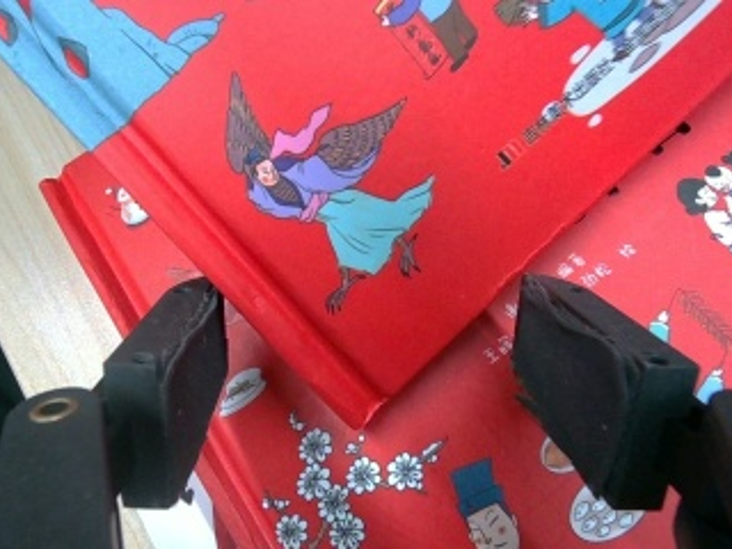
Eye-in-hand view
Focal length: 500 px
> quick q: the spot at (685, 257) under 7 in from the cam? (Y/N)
Y
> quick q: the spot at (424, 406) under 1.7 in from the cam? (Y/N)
N
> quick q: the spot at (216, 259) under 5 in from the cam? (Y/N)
Y
